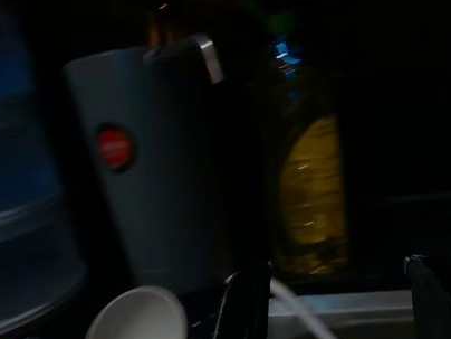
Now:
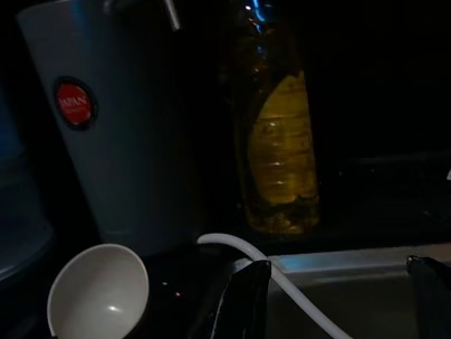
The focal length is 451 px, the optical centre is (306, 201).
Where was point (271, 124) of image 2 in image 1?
[301, 166]
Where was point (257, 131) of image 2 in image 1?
[287, 173]
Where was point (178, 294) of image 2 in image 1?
hidden
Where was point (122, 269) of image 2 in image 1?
[157, 312]
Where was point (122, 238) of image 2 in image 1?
[155, 277]
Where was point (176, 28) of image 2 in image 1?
[217, 80]
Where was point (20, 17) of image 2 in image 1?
[67, 68]
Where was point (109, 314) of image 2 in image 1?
out of view
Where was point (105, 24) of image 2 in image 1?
[146, 73]
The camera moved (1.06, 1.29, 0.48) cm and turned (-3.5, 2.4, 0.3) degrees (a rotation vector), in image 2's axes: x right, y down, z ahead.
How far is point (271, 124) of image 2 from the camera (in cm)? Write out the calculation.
Match in image 1: (301, 166)
Lens distortion: small
With the camera's turn undone = (301, 166) rotated by (3.5, -2.4, -0.3) degrees = (282, 138)
Disparity in y = 138 - 124 = 14 px
Pixels from centre = 138 - 201 = -63 px
Depth = (focal length · move down - pixels from centre · move ahead) / disparity = (451 · 1.29 - (-63) · 0.48) / 14 = (581.79 - (-30.24)) / 14 = 612.03 / 14 = 43.7 cm
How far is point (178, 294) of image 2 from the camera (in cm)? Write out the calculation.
Match in image 1: hidden, so can't triangulate
Depth by eye ≈ 37.5 cm
